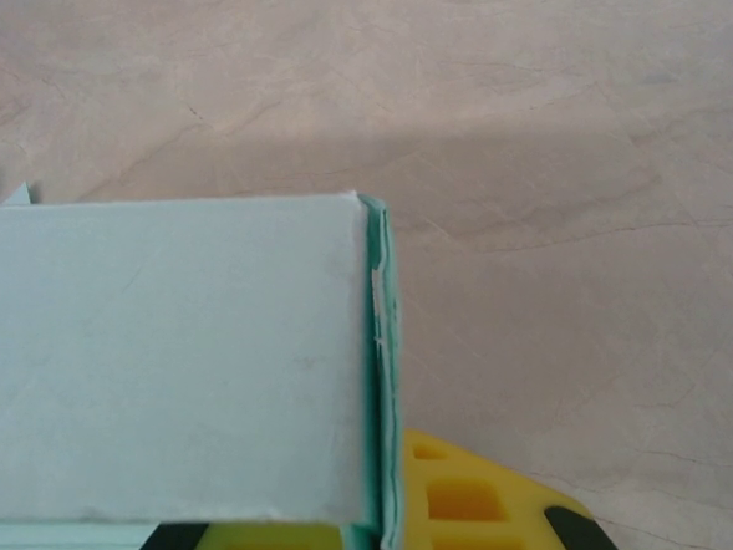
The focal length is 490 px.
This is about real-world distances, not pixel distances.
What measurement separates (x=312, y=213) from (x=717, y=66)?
0.227m

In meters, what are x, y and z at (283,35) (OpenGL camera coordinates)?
(-0.056, 0.162, -0.328)

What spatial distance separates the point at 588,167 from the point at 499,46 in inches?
3.56

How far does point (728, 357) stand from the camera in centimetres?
17.3

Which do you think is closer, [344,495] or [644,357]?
[344,495]

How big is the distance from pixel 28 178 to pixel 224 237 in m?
0.377

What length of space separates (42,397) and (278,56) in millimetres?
298

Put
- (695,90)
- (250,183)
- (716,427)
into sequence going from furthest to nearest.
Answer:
(250,183) → (695,90) → (716,427)

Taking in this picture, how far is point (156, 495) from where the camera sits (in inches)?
2.50

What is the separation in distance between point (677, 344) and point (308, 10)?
29.8 centimetres

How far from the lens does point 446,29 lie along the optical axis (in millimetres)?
279

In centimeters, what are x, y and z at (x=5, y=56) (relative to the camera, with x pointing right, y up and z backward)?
(-34.3, 20.8, -46.1)

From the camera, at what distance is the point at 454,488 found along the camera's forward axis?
7.0 centimetres

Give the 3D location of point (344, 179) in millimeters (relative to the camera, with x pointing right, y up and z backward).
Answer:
(-12, 51, -263)

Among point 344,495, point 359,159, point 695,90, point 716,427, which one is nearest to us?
point 344,495

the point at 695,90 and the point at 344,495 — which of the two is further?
the point at 695,90

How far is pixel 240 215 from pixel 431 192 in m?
0.169

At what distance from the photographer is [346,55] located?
299 mm

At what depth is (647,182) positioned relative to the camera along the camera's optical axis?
20.6 centimetres

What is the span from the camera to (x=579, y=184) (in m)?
0.216

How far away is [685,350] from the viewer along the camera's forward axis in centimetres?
17.8

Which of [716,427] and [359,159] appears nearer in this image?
[716,427]

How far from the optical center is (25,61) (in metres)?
0.444
